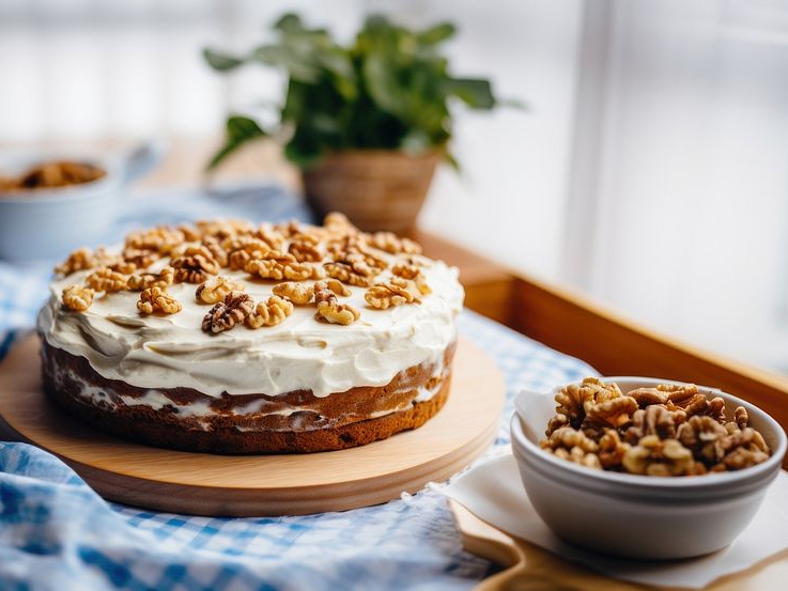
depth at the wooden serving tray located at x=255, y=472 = 0.807 metres
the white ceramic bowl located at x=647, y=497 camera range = 0.692 metres
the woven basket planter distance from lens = 1.228 metres
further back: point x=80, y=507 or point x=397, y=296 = point x=397, y=296
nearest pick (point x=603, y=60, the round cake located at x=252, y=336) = the round cake located at x=252, y=336
